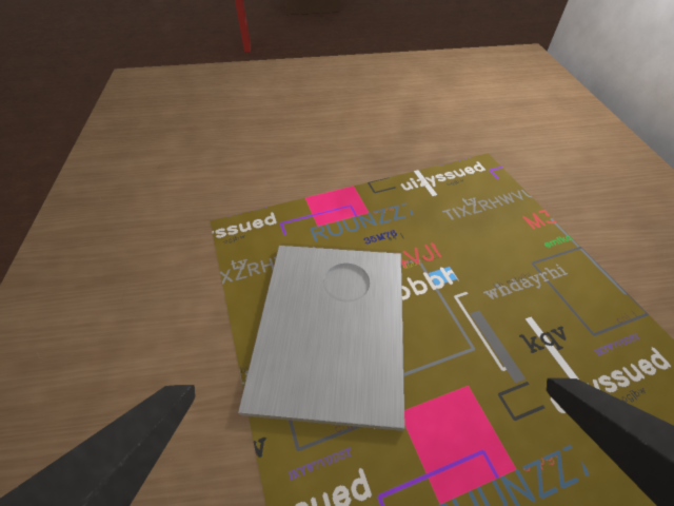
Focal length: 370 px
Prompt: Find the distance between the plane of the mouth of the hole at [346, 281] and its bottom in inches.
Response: 0.2

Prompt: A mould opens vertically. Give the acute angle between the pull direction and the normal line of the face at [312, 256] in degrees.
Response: 0

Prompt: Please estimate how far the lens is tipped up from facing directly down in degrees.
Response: 39

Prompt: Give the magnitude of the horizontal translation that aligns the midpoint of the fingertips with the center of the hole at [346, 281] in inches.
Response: 6.8

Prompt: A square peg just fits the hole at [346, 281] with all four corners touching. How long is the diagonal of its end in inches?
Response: 1.8

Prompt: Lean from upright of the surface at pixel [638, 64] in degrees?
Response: 0

